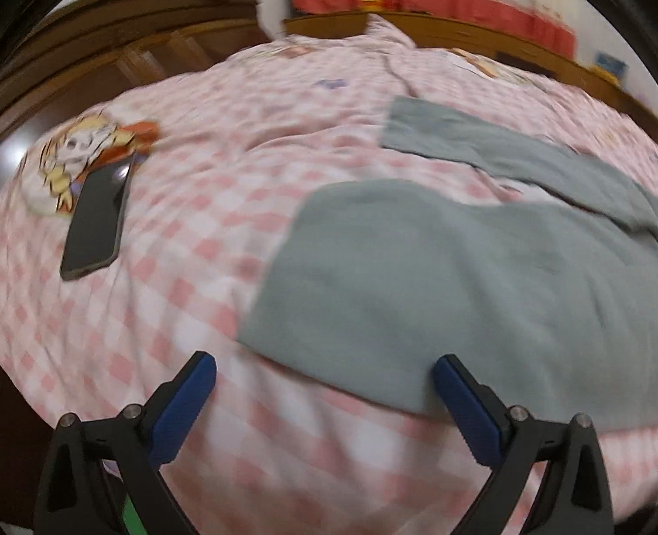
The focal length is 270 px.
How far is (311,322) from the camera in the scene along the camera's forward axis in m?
0.126

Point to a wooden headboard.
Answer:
(116, 58)

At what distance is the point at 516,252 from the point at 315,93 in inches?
13.55

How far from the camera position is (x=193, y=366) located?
8.8cm

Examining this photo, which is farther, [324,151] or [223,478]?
[324,151]

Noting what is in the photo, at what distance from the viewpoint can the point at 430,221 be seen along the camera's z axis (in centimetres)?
15.6

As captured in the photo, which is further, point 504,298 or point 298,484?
point 504,298

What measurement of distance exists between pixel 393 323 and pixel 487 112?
0.392 meters

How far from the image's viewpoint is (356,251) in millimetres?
144

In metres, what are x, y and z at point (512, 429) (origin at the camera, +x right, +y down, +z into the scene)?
(0.056, 0.048, 0.055)

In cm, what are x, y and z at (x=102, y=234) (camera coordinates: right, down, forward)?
(-22.2, -3.5, 19.1)

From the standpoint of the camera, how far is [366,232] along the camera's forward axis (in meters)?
0.154

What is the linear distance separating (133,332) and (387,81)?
1.597 ft

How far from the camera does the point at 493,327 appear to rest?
0.114 meters

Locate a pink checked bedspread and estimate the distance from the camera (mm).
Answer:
(195, 207), 179 mm

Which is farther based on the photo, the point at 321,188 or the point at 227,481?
the point at 321,188

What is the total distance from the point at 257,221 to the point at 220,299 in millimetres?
58

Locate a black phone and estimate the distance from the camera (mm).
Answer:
(97, 224), 196 mm

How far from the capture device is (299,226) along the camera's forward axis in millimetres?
159

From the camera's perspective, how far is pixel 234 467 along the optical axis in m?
0.099
